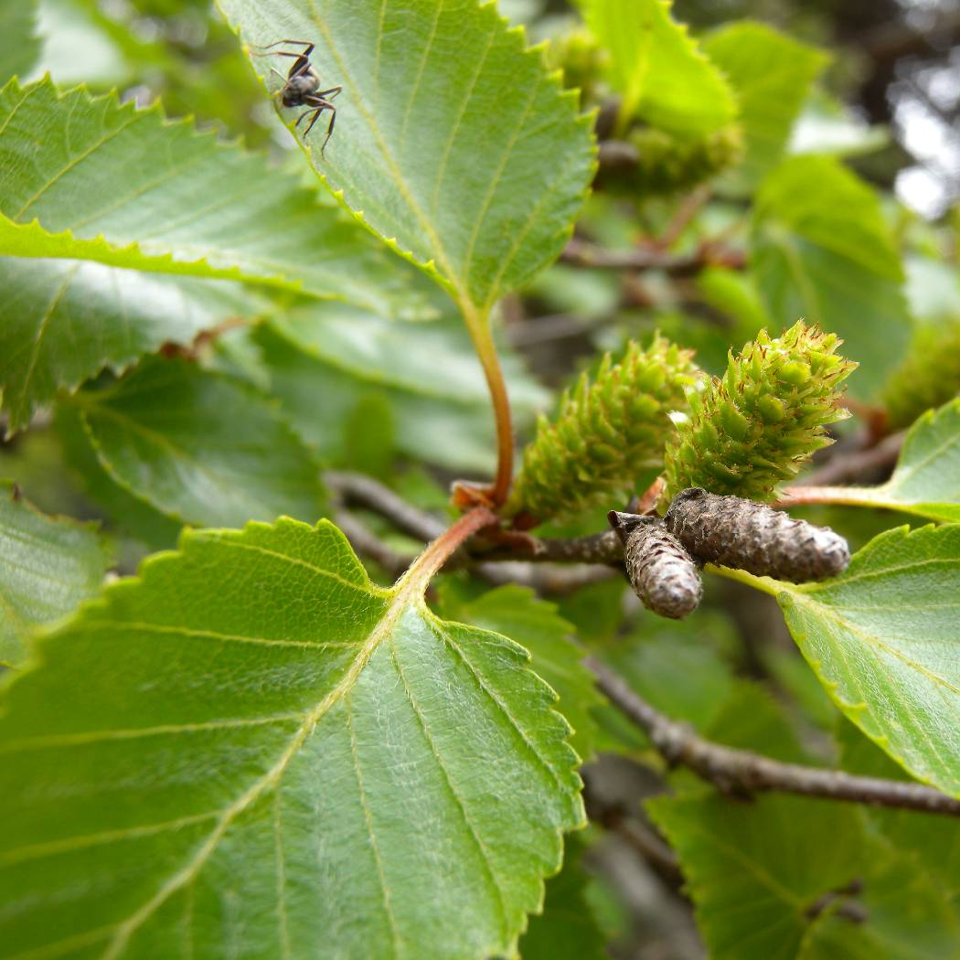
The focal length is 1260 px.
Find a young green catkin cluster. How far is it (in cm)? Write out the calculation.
Pixel: (605, 434)
Edges: (528, 516), (685, 349)
Span in pixels = √((685 − 528)² + (516 − 349)²) = 229 px
Real span ≈ 2.0 cm
Distance from the camera = focal length × real span / span in pixels = 1260 × 2.0 / 229 = 11.0 cm
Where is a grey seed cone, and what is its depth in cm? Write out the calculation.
Pixel: (754, 538)
Edges: (667, 512), (848, 563)
Span in pixels = √((848 − 667)² + (563 − 512)²) = 188 px
Real span ≈ 1.3 cm
Distance from the camera = focal length × real span / span in pixels = 1260 × 1.3 / 188 = 8.7 cm
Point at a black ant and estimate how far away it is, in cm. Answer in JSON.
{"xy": [304, 89], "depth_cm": 10.5}
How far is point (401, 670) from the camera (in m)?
0.094
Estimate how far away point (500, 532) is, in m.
0.112
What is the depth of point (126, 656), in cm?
8.2
